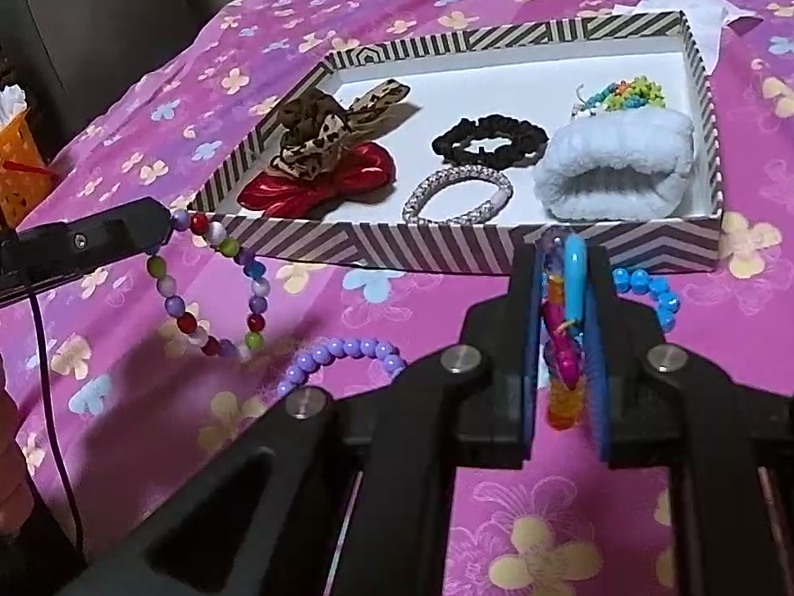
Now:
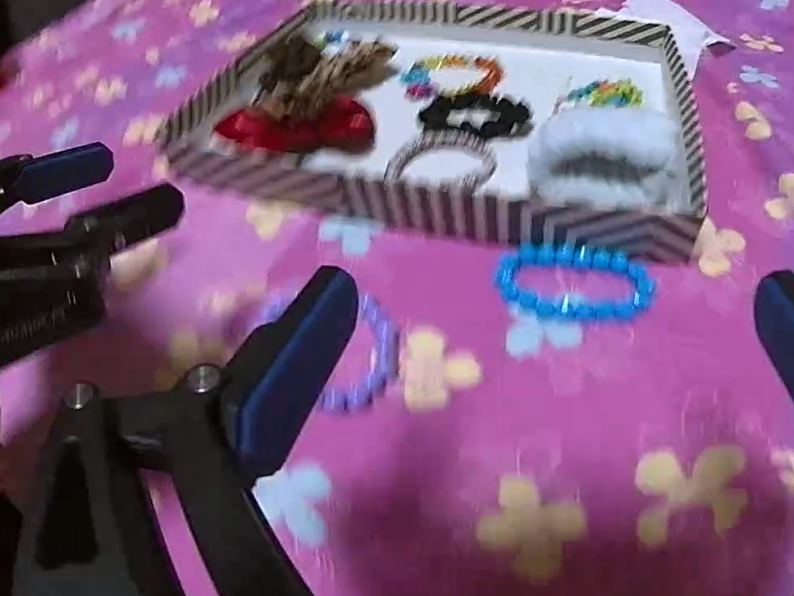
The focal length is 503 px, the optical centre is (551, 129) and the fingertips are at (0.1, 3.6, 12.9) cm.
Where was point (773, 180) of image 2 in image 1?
out of view
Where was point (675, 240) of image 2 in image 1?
[693, 246]
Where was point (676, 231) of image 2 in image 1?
[692, 237]
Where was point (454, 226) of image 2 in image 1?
[469, 262]
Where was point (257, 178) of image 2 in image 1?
[284, 236]
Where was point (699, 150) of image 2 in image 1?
[715, 143]
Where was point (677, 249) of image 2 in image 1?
[699, 256]
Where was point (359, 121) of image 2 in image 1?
[377, 166]
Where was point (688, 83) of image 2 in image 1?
[705, 69]
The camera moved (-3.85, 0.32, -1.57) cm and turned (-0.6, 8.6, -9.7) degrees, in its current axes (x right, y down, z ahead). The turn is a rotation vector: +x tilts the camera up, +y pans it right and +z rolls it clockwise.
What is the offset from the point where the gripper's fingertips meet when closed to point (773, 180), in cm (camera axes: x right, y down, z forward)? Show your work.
Match in image 1: out of view, so can't triangulate
Depth by eye ≈ 29.2 cm
Right of the camera ≈ 13.8 cm
Down from the camera ≈ 3.1 cm
From the fingertips = (right, down, depth) - fingertips = (13.8, 3.1, 29.2) - (0.1, 3.6, 12.9) = (13.7, -0.5, 16.3) cm
Would the fingertips close on that exact spot? no
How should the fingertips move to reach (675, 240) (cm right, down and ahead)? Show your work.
Match in image 1: (693, 246)
Lens distortion: small
With the camera's turn undone = (693, 246) rotated by (0.6, -8.6, 9.7) degrees = (594, 253)
Disparity in x = 594 - 675 = -81 px
Pixels from centre = 594 - 551 = 43 px
Depth = (focal length · move right - pixels from centre · move ahead) / disparity = (503 · (-3.85) - 43 · (-1.57)) / (-81) = (-1936.55 - (-67.51)) / (-81) = -1869.04 / (-81) = 23.1 cm
Right of the camera ≈ 5.9 cm
Down from the camera ≈ 5.3 cm
From the fingertips = (right, down, depth) - fingertips = (5.9, 5.3, 23.1) - (0.1, 3.6, 12.9) = (5.8, 1.7, 10.2) cm
Would the fingertips close on that exact spot? no
